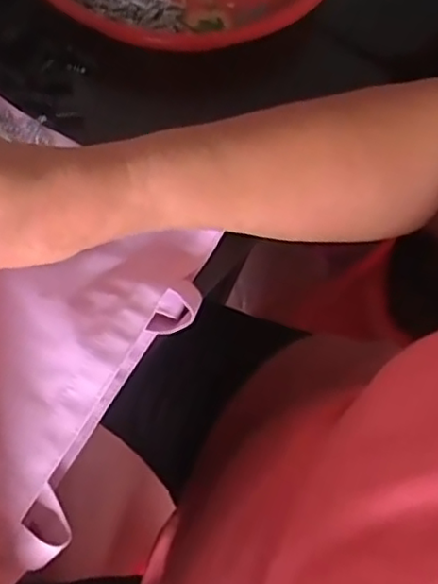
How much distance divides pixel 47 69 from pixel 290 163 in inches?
7.44

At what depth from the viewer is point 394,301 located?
26.38 inches

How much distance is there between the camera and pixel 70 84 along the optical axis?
1.353ft

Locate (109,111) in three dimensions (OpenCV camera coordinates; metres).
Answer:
(-0.076, -0.126, 0.431)

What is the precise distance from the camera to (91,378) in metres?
0.308

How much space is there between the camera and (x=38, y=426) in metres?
0.299

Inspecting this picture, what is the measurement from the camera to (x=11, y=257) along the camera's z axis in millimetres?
257

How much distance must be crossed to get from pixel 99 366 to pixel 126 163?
10.0 centimetres

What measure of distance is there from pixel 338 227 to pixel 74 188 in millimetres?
158

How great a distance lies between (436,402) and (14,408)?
7.26 inches

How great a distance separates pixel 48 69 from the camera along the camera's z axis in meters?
0.405

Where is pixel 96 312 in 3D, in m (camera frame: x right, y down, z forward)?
(-0.063, 0.010, 0.324)

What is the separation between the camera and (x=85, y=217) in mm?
265

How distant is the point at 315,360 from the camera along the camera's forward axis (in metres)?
0.494

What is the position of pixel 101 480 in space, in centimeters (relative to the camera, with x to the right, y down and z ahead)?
(-15.4, 23.8, 82.9)

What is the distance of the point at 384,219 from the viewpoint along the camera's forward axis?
35.4cm
